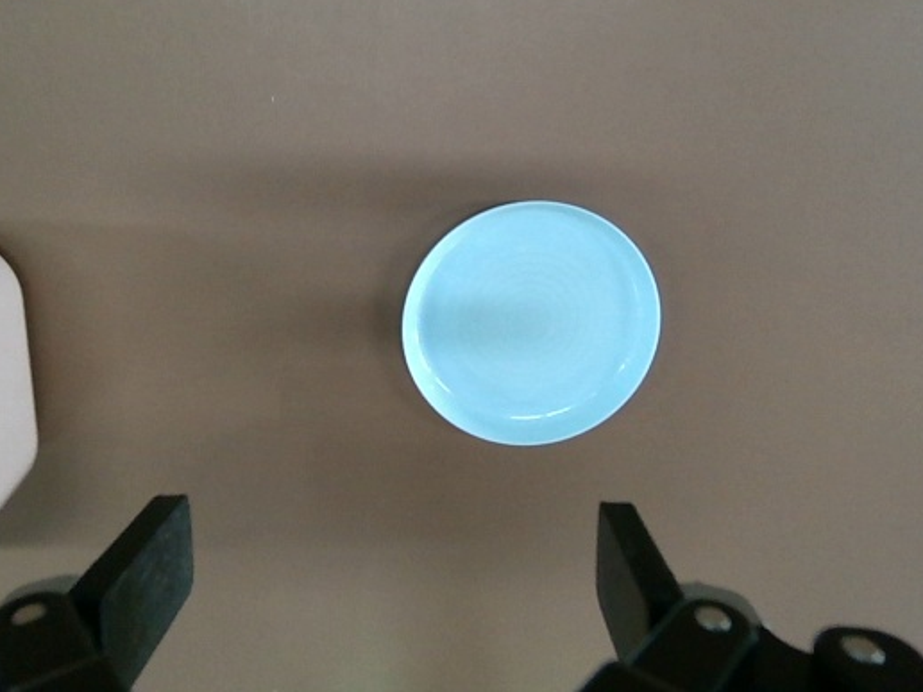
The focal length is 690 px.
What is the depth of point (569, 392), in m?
0.521
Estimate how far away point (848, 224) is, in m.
0.501
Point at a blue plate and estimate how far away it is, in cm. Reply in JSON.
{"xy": [532, 315], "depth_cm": 50.3}
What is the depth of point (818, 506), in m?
0.564
